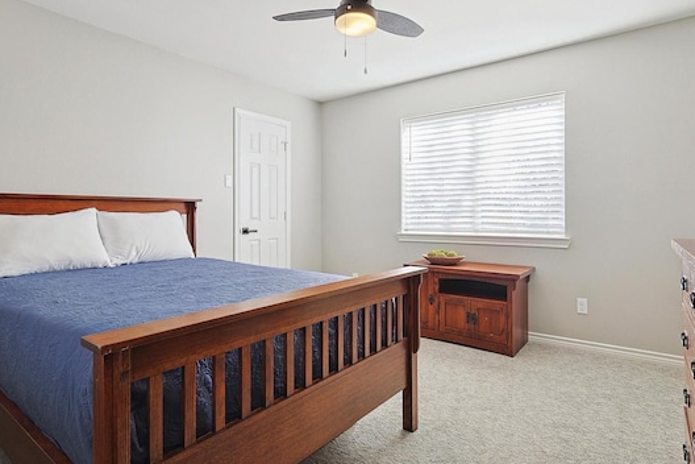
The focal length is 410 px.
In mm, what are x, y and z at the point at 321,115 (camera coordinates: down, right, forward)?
(-1440, -319, 4959)

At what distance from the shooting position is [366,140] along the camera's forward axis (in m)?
4.56

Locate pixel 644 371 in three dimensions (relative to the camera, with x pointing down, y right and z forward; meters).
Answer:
(0.95, 2.03, 2.88)

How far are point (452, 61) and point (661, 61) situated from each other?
1520mm

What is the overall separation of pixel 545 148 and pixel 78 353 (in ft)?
11.5

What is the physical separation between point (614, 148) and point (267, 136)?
3.13m

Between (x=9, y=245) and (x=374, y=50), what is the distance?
9.39ft

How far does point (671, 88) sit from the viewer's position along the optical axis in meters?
2.89

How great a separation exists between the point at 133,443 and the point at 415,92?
391 cm

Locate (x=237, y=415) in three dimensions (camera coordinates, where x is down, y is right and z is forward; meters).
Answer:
(0.55, -0.33, 1.24)

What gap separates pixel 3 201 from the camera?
7.96 feet

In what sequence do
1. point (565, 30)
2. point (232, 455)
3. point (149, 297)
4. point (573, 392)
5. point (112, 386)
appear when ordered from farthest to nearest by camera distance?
point (565, 30)
point (573, 392)
point (149, 297)
point (232, 455)
point (112, 386)

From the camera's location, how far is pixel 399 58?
3542 mm

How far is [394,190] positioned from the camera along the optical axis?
4.39m

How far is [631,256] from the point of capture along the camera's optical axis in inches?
122

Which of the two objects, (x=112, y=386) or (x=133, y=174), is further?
(x=133, y=174)

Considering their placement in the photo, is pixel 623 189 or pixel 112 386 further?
pixel 623 189

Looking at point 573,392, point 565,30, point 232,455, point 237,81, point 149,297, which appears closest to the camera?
point 232,455

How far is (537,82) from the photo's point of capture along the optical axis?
11.3 ft

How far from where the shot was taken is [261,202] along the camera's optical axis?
4.25 meters

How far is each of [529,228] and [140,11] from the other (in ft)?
11.3

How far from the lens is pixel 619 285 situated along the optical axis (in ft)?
10.4

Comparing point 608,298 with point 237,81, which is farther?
point 237,81
